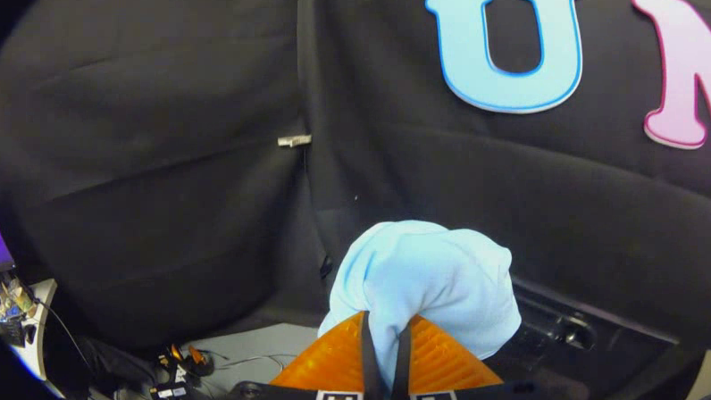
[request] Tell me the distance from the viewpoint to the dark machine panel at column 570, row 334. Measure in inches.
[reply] 18.2
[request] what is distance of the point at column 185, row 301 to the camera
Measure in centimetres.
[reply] 85.1
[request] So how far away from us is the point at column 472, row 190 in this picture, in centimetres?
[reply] 57.7
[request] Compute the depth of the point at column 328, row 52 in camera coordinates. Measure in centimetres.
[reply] 76.2
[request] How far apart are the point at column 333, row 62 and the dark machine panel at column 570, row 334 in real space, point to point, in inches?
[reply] 40.6
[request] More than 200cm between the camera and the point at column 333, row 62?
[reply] No.
